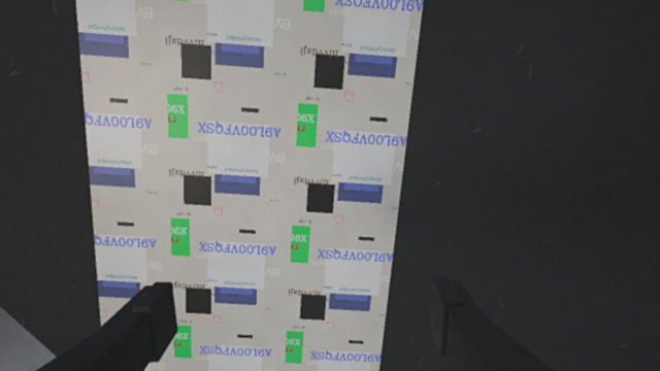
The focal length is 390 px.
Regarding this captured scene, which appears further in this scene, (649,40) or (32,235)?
(32,235)

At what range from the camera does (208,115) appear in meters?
0.256

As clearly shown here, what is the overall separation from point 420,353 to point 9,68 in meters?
0.342

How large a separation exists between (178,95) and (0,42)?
0.111m

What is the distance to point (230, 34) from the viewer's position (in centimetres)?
24.4

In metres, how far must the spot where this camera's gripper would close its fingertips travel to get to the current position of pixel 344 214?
0.146

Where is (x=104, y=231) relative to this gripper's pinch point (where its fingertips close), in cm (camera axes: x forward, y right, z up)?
(14.3, -14.8, 0.8)

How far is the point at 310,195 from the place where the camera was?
0.270 meters

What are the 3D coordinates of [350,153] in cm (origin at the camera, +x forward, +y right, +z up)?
(26.3, 1.3, 2.2)

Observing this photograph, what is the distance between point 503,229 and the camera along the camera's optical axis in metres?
0.279

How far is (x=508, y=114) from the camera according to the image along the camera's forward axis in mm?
259

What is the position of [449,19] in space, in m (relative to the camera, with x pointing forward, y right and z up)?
(0.244, 0.074, 0.103)

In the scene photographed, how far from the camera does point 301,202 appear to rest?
0.271 meters

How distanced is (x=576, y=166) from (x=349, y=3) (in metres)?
0.187

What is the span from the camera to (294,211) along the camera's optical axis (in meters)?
0.272

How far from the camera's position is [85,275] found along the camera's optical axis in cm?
28.1

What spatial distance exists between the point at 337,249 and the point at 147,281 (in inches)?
5.46

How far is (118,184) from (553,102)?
0.967 ft

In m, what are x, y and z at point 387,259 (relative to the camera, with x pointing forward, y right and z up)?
(0.282, 0.041, -0.053)

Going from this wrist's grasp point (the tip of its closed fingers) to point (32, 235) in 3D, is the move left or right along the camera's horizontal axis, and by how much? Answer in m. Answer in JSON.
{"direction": "left", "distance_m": 0.198}

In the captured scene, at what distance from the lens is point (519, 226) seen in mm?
278

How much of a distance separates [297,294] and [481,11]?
225 mm

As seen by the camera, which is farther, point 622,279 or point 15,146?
point 622,279

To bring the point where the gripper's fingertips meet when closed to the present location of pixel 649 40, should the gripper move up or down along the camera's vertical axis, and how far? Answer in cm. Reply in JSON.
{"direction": "up", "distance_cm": 13.1}
